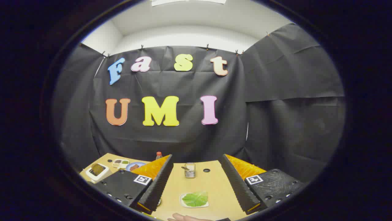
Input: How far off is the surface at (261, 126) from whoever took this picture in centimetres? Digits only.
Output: 75.6
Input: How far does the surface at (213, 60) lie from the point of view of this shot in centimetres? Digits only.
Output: 93.1
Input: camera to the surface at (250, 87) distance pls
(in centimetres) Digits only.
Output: 87.9
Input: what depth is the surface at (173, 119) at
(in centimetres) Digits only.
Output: 88.6
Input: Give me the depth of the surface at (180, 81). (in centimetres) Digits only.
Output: 89.2
